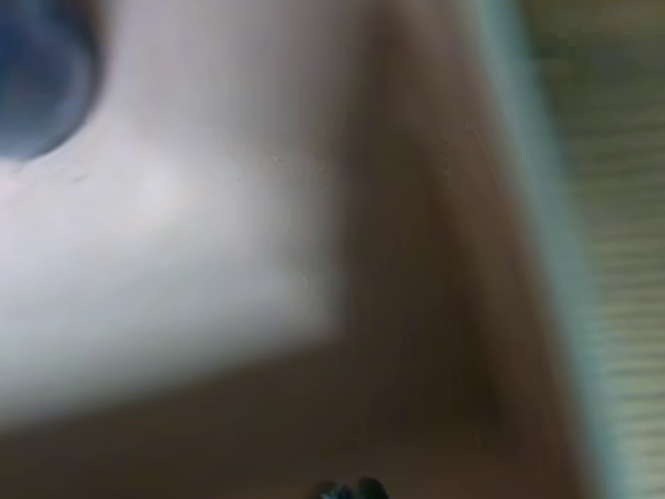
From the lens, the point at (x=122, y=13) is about 0.166 m away.
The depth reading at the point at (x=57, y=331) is 0.175 m.
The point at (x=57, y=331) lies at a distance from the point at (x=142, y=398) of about 0.029 m.
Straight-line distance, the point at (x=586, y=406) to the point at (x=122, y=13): 0.155 m.
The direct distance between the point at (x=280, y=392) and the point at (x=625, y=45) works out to 0.123 m.
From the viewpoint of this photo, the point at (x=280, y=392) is 0.174 m away.
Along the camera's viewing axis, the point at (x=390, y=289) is 0.170 m out.
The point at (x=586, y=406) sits 0.169 m from the camera.
